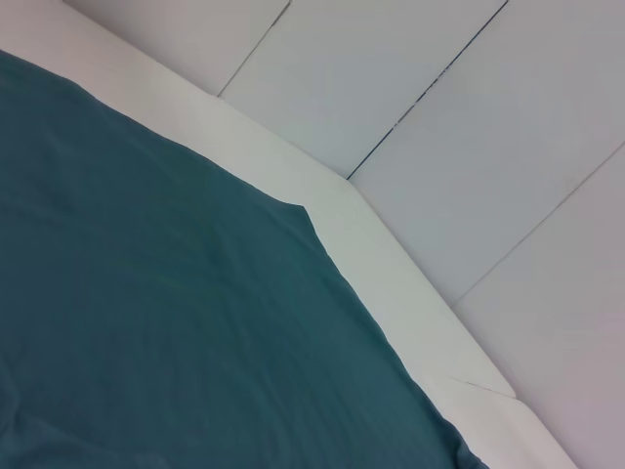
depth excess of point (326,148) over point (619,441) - 36.9 cm
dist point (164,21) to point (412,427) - 67.3 cm
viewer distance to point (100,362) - 33.5 cm
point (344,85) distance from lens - 111.6 cm
